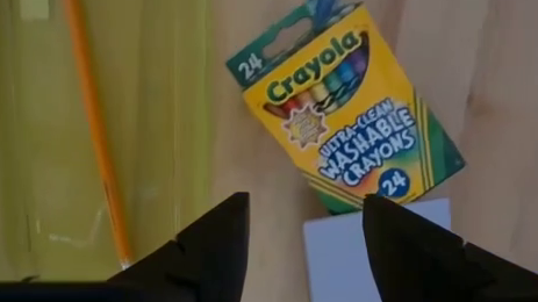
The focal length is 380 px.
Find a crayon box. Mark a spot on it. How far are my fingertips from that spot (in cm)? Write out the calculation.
Where the fingertips would meet: at (311, 214), depth ≈ 11.0 cm
Crayon box: at (332, 98), depth ≈ 18.4 cm
Forward = object depth - fingertip depth = 18.4 - 11.0 = 7.4 cm
Right of the fingertips ≈ 1.7 cm
Down from the fingertips ≈ -4.4 cm
Total distance = √(forward² + right² + down²) = √(7.4² + 1.7² + (-4.4)²) = 8.8 cm
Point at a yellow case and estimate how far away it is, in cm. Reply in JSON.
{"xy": [7, 220], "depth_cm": 21.3}
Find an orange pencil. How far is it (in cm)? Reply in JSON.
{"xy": [81, 52], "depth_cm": 19.6}
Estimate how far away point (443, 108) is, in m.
0.21
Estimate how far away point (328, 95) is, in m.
0.18
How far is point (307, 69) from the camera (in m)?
0.18
